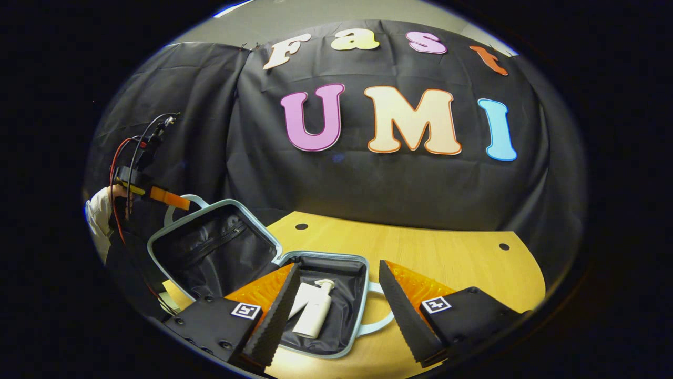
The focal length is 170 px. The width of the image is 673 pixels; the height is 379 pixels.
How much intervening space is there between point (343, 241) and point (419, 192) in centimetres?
38.5

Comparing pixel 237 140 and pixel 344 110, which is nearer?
pixel 344 110

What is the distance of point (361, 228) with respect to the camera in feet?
2.373

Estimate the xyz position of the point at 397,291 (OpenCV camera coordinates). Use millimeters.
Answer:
(41, 76, 92)

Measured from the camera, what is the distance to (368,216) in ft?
2.469

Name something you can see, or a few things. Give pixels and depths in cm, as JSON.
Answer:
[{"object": "wooden table", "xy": [447, 258], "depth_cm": 45.9}, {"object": "light-blue suitcase", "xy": [336, 258], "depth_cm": 41.9}, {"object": "white tube", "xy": [301, 296], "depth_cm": 33.5}, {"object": "white pump bottle", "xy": [315, 311], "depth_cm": 27.3}]

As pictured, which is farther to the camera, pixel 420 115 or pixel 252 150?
pixel 252 150

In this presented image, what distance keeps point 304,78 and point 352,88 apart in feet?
0.848

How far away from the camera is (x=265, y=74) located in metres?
0.667

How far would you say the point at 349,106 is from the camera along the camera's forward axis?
2.017ft

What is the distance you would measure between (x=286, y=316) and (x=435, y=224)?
0.748 metres

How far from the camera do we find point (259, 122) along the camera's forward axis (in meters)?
0.750

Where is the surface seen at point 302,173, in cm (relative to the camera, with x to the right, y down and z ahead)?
(-16.7, -11.1, 77.7)

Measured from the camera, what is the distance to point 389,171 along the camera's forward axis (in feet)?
2.151

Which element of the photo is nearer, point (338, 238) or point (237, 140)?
point (338, 238)

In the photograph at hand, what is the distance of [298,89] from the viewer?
647 mm

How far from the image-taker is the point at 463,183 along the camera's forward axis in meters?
0.560

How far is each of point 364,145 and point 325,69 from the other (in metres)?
0.485
